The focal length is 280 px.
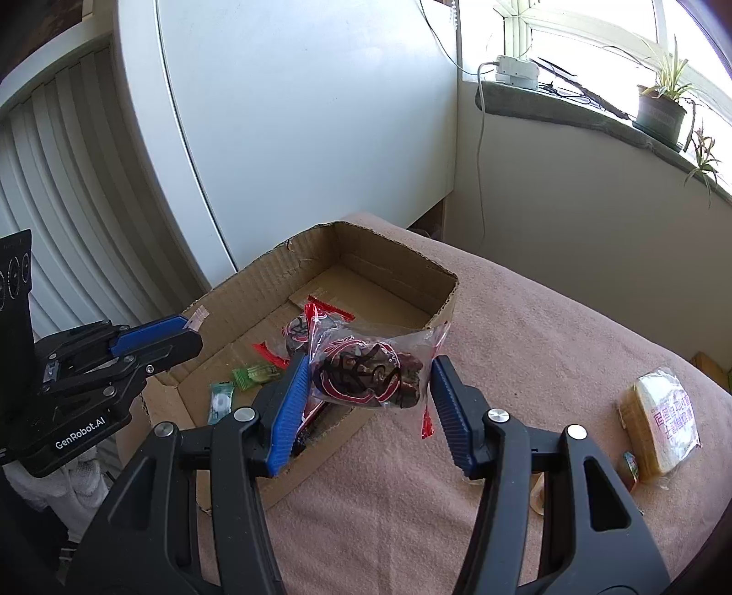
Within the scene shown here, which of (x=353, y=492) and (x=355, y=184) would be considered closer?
(x=353, y=492)

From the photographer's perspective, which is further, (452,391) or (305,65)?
(305,65)

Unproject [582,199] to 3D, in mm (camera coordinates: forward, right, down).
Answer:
(479, 490, -205)

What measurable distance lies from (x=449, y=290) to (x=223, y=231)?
245 millimetres

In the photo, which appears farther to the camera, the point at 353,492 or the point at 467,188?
the point at 467,188

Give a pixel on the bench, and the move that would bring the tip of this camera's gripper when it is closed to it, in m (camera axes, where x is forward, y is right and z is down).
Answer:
(549, 330), offset (0.114, 0.186, 0.005)

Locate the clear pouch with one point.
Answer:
(366, 373)

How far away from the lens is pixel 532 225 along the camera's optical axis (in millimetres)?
606

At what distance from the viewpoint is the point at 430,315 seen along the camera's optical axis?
0.27 m

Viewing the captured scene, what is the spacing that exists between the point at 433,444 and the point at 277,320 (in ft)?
0.63

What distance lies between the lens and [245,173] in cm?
27.3

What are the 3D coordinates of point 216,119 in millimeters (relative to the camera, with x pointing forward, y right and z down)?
(214, -150, -170)

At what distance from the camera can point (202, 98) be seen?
18.9 cm

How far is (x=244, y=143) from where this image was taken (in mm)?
254

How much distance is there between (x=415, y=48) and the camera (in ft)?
1.21

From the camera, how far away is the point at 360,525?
0.472 feet

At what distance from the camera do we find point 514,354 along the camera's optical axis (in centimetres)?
23.3

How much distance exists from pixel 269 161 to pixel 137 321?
0.32m

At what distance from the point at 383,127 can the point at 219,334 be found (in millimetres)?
395
